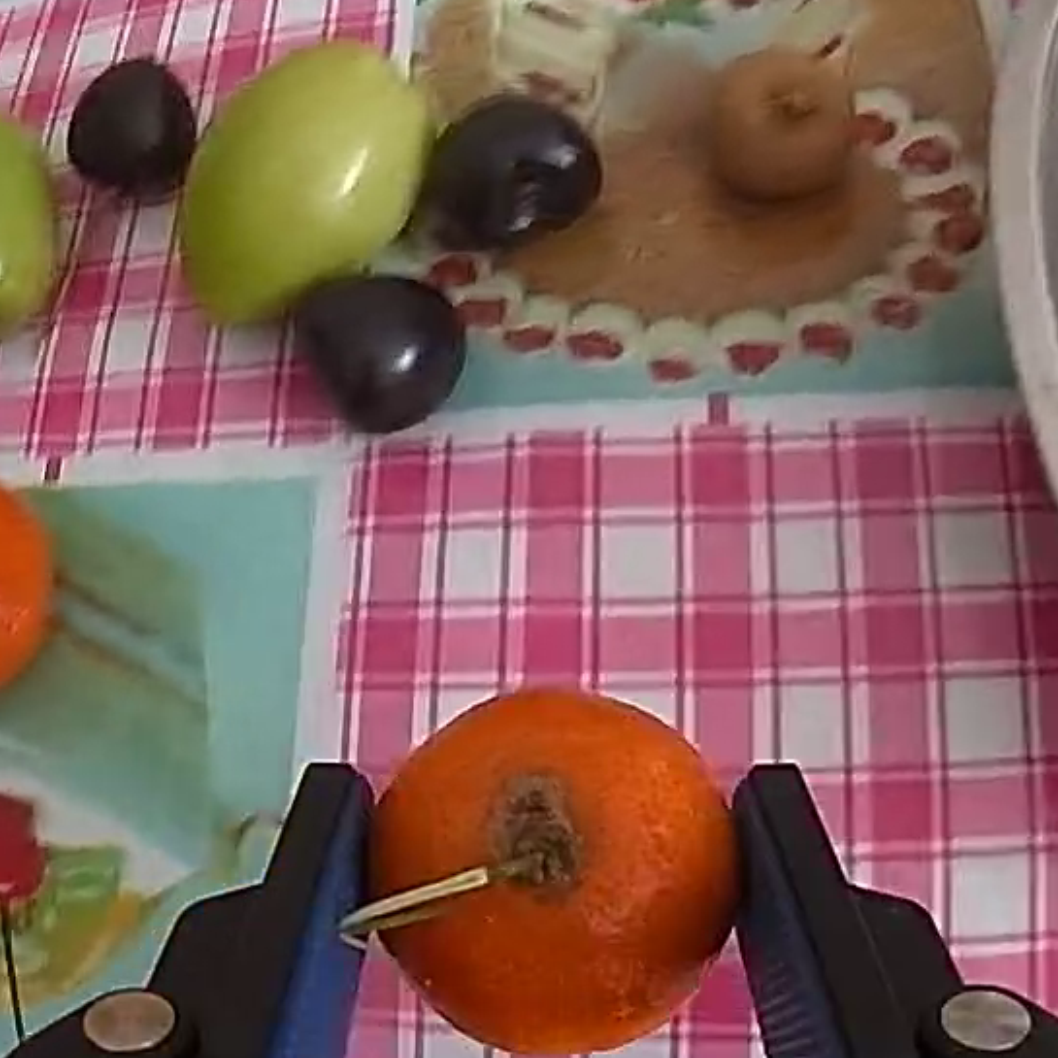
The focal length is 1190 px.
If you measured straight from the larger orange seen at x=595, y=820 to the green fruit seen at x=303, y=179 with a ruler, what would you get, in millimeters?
119 mm
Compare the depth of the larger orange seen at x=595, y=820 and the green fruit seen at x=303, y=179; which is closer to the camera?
the larger orange
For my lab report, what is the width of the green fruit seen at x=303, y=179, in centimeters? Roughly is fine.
5 cm
